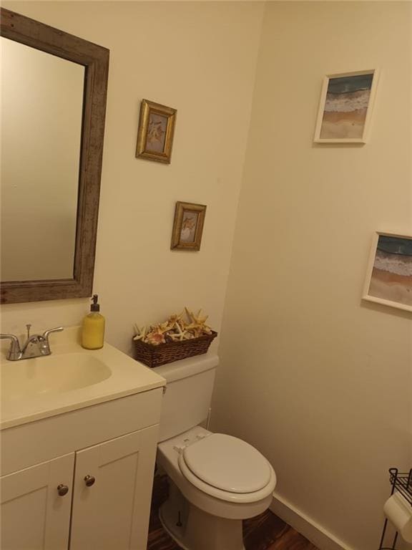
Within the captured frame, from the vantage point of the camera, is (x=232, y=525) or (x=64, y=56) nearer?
(x=64, y=56)

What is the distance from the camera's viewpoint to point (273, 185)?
185 centimetres

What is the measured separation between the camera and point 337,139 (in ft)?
5.24

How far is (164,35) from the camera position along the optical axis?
59.6 inches

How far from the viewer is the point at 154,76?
1.52 metres

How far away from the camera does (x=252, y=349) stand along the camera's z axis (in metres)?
1.95

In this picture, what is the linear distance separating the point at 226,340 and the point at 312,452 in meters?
0.68

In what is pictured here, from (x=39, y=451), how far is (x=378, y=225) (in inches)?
54.9

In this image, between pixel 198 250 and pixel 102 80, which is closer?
pixel 102 80

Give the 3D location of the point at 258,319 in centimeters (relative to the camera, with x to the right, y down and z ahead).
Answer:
(26, 22, 192)

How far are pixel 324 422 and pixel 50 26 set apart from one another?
183cm

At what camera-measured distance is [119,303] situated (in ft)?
5.30

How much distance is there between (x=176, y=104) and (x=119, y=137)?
1.07 ft

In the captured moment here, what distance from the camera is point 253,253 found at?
1.94 m

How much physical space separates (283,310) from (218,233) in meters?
0.51

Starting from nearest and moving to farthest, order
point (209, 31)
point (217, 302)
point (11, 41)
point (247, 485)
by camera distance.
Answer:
point (11, 41) → point (247, 485) → point (209, 31) → point (217, 302)

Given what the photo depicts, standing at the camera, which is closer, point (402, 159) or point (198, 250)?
point (402, 159)

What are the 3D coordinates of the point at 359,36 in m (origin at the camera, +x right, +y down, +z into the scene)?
(0.61, -0.95, 1.53)

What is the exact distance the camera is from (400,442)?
4.86ft

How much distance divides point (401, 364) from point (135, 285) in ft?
3.66

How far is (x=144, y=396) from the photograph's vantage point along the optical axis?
1.23m

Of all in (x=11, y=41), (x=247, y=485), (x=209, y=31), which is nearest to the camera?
(x=11, y=41)

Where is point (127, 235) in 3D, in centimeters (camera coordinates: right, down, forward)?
(-32, -16, 157)
